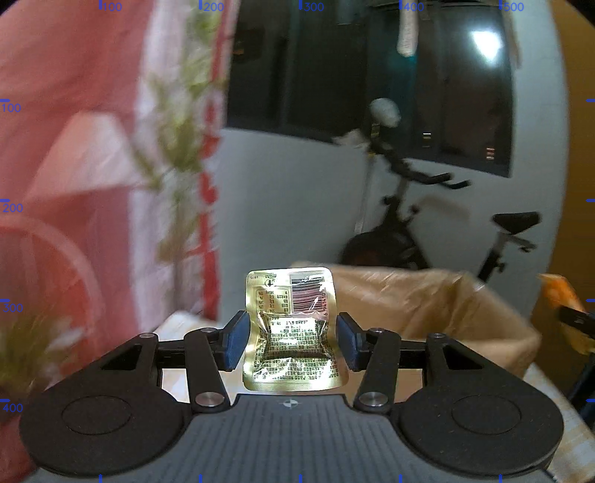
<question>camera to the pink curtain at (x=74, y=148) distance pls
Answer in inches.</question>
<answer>11.1</answer>
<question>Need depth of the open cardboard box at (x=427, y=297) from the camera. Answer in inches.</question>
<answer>15.6</answer>
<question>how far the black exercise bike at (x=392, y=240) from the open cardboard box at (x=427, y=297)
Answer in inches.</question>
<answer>40.0</answer>
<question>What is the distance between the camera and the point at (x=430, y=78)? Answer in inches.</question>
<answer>55.3</answer>
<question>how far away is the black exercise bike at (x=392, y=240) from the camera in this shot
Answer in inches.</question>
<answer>53.5</answer>
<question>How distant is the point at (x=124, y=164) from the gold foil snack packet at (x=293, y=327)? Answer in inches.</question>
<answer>17.1</answer>
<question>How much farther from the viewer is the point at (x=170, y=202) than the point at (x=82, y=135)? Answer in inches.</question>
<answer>11.5</answer>
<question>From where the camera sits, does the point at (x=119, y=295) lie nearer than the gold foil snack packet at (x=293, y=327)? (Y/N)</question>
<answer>N</answer>
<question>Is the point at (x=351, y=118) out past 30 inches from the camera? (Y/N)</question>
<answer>Y</answer>
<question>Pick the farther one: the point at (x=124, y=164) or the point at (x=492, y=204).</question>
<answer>point at (x=492, y=204)</answer>
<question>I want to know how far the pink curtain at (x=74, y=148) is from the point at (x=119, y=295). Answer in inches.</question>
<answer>11.0</answer>
